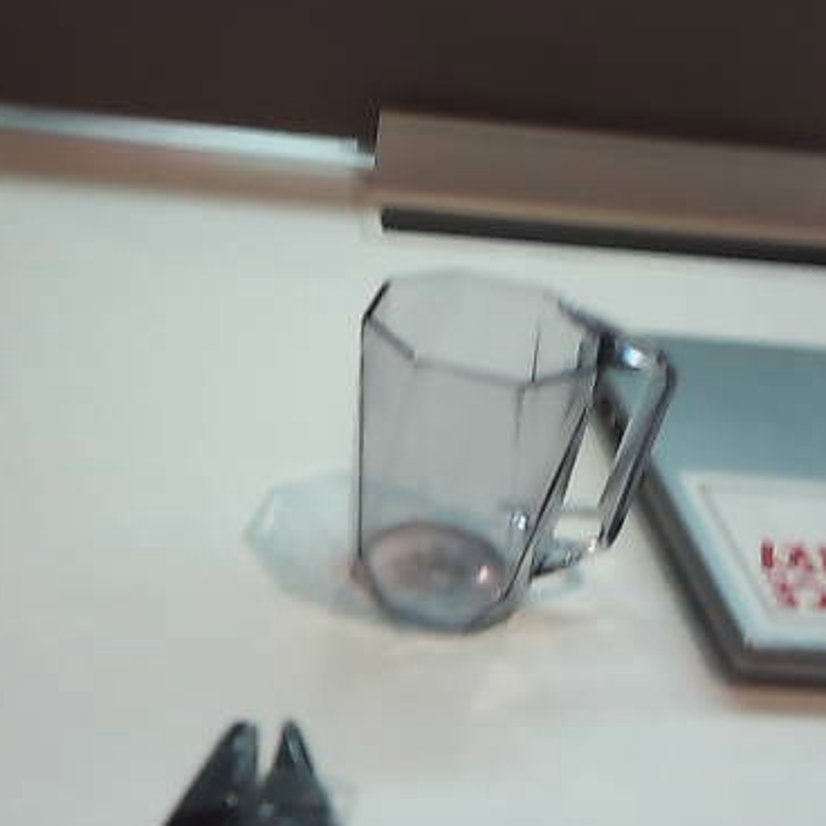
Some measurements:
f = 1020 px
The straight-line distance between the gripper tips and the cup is nine inches.
